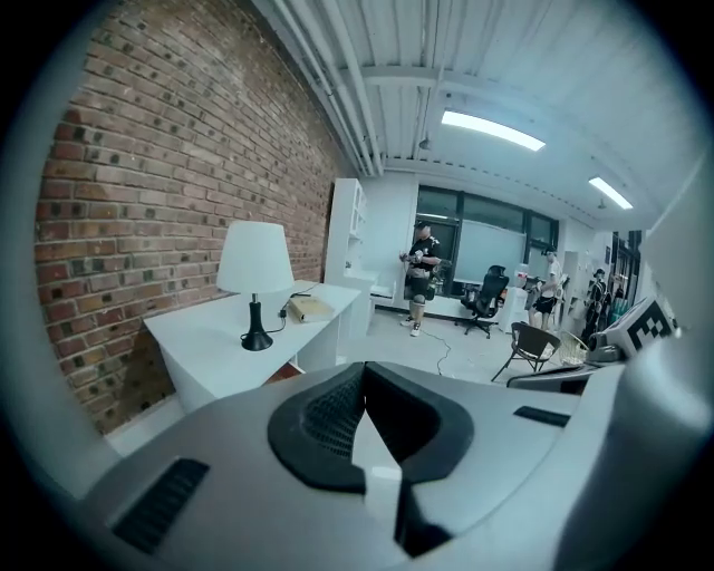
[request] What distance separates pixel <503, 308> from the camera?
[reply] 109.0 in
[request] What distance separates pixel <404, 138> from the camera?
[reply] 81.3 in
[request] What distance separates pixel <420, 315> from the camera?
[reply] 92.4 in
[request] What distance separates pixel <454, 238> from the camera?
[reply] 121.3 in
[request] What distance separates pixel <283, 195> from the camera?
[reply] 43.9 in
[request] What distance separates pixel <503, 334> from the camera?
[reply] 101.2 in
